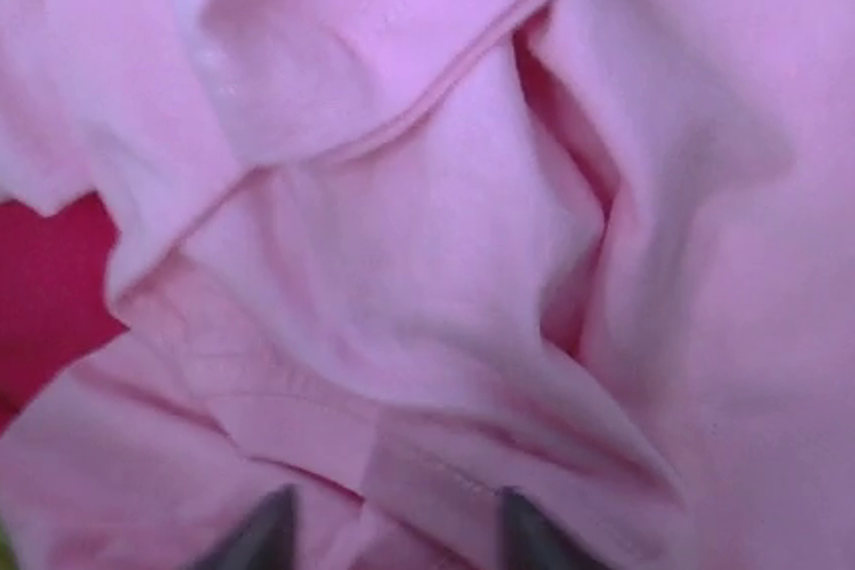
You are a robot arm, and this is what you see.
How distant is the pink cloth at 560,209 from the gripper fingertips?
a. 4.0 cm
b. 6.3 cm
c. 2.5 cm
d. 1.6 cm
b. 6.3 cm
